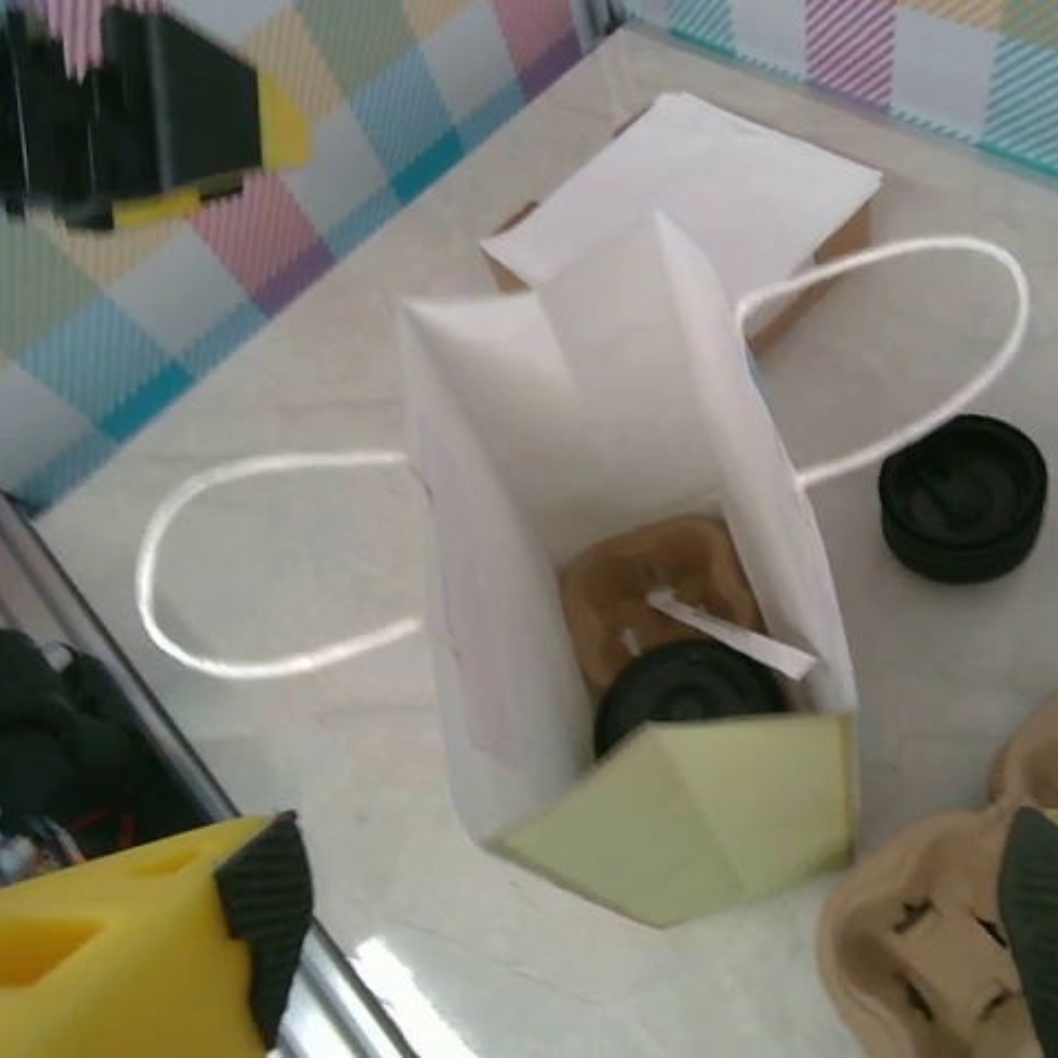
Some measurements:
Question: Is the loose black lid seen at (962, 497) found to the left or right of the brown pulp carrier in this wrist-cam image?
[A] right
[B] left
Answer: A

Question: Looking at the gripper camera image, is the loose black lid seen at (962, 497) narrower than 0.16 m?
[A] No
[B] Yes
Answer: B

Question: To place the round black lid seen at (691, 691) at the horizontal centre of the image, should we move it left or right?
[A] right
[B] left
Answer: B

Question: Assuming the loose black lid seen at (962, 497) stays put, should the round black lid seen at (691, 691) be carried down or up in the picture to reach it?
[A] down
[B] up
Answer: B

